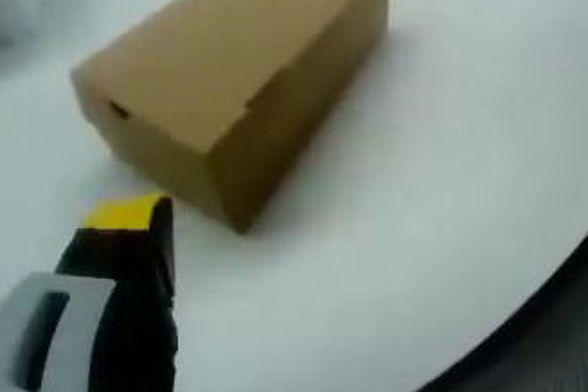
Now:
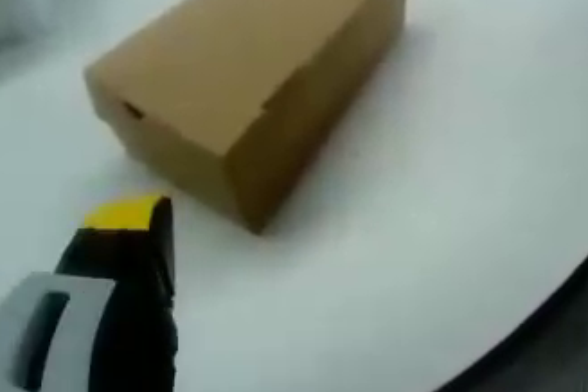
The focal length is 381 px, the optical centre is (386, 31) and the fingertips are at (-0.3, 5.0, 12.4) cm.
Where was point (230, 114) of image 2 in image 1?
[213, 113]
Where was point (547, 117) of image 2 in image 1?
[531, 120]
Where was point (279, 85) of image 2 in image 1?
[261, 85]
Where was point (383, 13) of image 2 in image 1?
[366, 16]
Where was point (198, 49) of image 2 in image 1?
[182, 51]
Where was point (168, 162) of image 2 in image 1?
[154, 163]
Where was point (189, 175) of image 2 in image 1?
[174, 175]
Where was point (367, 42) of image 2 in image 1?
[350, 45]
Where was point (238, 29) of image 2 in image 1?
[222, 32]
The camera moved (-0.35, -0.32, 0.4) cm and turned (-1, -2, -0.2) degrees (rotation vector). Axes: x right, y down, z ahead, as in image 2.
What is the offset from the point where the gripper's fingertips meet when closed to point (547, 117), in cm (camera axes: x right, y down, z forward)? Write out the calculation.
Same point in image 1: (531, 120)
Lens distortion: too large to triangulate
Estimated depth ~ 32.1 cm
Right of the camera ~ 14.7 cm
Down from the camera ~ 7.9 cm
From the fingertips = (right, down, depth) - fingertips = (14.7, 7.9, 32.1) - (-0.3, 5.0, 12.4) = (15.0, 2.9, 19.7) cm
Between the fingers? no
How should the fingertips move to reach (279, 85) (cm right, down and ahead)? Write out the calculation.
Same point in image 1: (261, 85)
Lens distortion: small
Corrected for the turn = (261, 85) rotated by (1, 2, 0.2) degrees = (276, 77)
Disparity in y = 77 - 85 = -8 px, too small to triangulate
Estimated depth ~ 21.7 cm
Right of the camera ~ -6.3 cm
Down from the camera ~ 3.2 cm
From the fingertips = (right, down, depth) - fingertips = (-6.3, 3.2, 21.7) - (-0.3, 5.0, 12.4) = (-6.0, -1.8, 9.3) cm
Between the fingers? no
